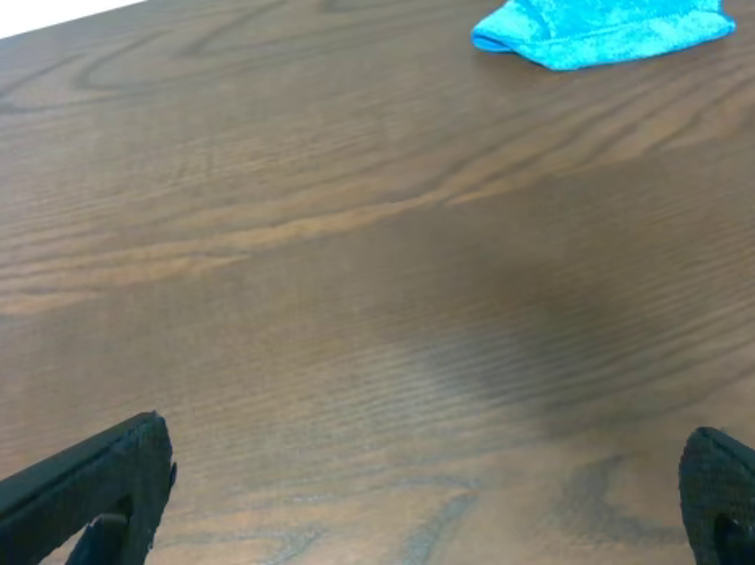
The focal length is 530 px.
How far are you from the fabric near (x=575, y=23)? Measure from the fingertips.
around 40cm
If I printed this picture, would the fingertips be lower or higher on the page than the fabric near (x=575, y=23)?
lower
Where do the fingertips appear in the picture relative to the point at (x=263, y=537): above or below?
above
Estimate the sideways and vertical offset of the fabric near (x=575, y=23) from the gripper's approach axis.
12cm right / 8cm up
